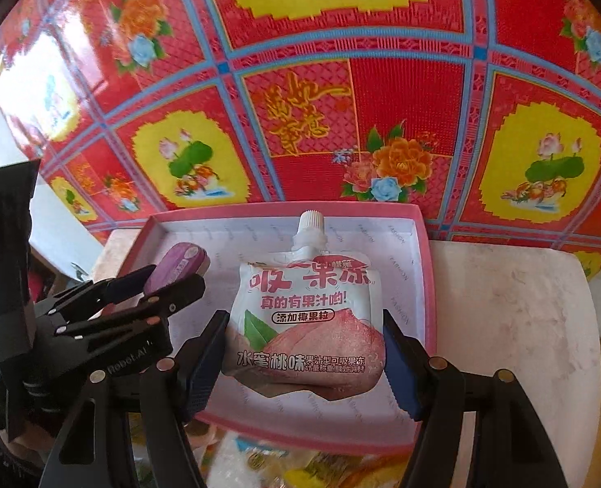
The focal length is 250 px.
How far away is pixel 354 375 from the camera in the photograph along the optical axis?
8.4 centimetres

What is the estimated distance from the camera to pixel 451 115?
115 millimetres

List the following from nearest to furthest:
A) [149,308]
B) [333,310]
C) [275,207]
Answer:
1. [333,310]
2. [149,308]
3. [275,207]

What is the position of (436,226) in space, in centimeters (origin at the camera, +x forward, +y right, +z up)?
(19.2, 11.7, 1.5)

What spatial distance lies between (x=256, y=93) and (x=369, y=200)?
4.57 inches

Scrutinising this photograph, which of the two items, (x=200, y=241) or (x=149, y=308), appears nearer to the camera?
(x=149, y=308)

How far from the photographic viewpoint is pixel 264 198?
0.703ft

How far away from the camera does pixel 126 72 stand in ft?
0.397

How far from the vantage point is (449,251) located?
0.611 feet

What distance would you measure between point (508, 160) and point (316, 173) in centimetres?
14.3

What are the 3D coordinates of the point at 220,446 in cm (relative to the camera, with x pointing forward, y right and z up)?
(12.8, -5.7, -14.4)

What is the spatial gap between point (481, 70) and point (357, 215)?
147mm

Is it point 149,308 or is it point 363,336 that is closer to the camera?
point 363,336

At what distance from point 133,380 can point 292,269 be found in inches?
3.20

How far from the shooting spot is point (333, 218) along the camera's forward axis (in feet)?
0.689

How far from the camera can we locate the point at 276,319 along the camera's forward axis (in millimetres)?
100

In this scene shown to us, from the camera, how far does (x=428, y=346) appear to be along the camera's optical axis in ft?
0.405

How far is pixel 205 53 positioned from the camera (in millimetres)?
113

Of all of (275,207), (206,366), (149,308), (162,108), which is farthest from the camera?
(275,207)

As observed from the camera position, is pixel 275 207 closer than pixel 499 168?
No

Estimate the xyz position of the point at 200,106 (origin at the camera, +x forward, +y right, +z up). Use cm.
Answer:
(14.8, -7.0, 9.7)

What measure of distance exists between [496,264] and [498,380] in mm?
153

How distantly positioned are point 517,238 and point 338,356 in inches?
8.27
